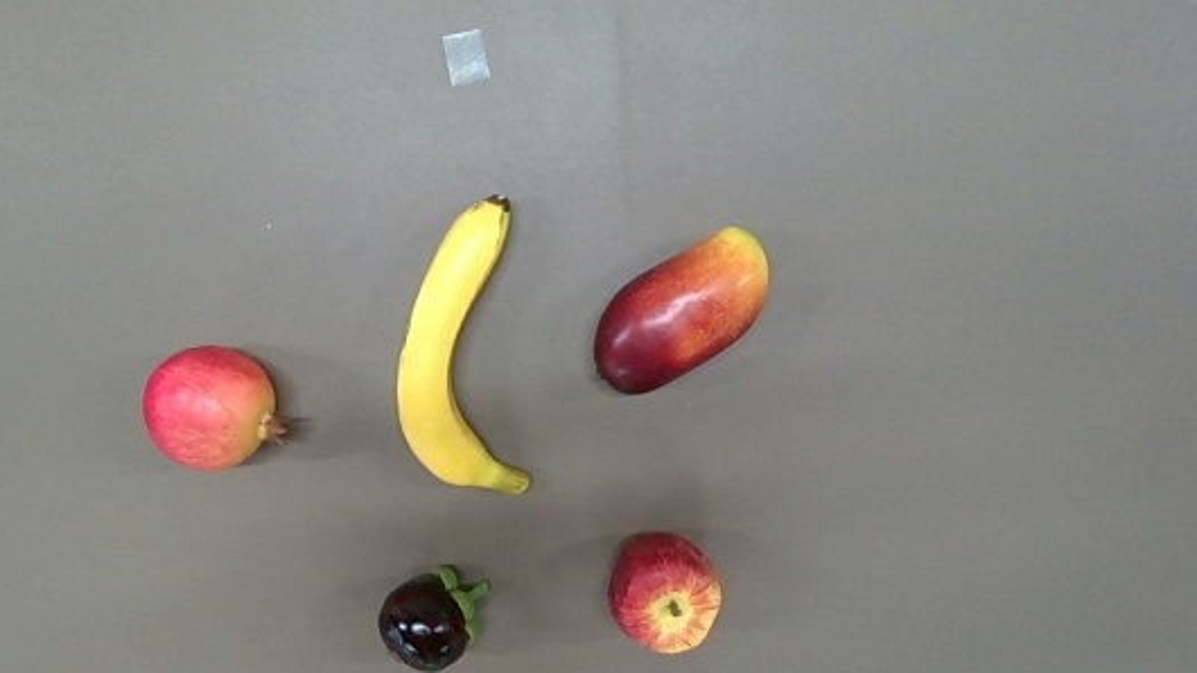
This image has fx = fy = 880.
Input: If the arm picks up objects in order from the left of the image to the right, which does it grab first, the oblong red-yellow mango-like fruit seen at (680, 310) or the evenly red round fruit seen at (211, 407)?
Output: the evenly red round fruit
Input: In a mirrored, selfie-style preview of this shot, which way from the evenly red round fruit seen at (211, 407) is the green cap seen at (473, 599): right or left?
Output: left
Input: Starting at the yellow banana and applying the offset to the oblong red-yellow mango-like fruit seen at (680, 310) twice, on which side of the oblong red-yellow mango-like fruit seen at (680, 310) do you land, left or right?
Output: right
